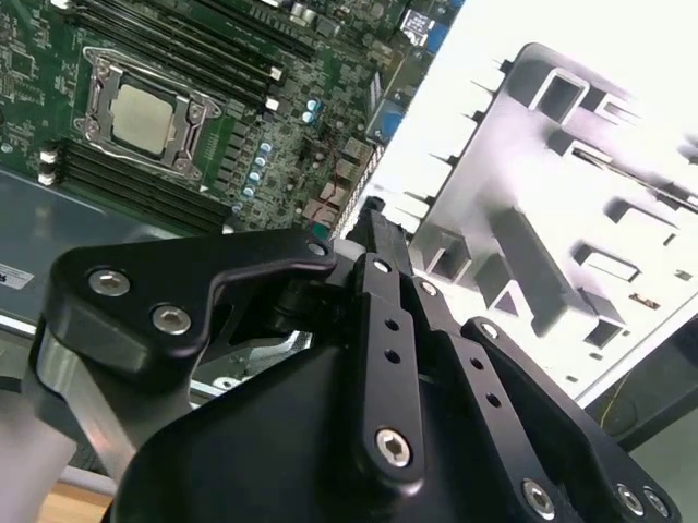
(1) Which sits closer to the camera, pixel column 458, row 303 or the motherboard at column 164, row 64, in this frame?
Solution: motherboard at column 164, row 64
